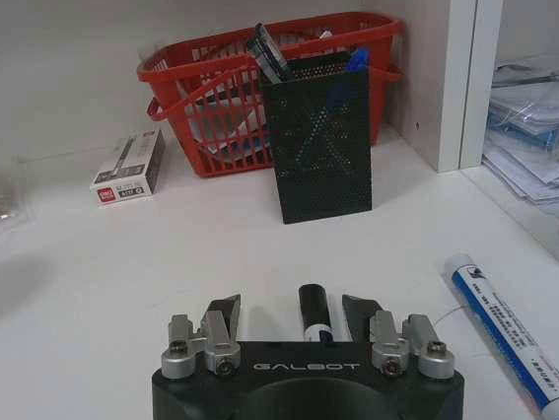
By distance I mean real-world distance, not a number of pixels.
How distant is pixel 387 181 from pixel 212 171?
0.575ft

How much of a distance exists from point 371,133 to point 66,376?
334 millimetres

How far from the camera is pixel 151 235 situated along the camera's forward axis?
329 millimetres

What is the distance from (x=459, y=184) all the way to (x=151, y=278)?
0.26 meters

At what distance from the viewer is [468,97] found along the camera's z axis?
0.31m

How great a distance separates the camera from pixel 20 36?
1.543 ft

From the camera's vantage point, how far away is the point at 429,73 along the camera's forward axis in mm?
327

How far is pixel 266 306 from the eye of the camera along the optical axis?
238 millimetres

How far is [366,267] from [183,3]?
0.40 metres

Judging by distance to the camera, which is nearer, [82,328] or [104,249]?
[82,328]

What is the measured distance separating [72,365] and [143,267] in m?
0.09

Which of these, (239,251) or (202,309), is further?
(239,251)

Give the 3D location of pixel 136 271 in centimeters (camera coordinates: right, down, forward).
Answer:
(-10.8, 4.7, 28.9)

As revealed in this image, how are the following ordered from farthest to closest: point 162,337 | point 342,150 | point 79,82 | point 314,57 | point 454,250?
point 79,82, point 314,57, point 342,150, point 454,250, point 162,337

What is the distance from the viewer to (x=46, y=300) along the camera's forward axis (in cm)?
27.5

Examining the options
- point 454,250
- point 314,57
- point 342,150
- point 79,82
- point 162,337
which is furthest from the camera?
point 79,82

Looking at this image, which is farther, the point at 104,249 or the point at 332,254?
the point at 104,249

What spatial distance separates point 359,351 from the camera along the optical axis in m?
0.13

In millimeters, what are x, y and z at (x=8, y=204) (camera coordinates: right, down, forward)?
(-284, -6, 397)

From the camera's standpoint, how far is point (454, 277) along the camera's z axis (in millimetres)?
219

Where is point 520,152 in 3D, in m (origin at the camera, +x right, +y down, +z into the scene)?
(0.199, -0.048, 0.320)

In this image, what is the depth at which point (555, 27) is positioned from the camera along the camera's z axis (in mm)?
525

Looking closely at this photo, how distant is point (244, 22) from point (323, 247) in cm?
34.1
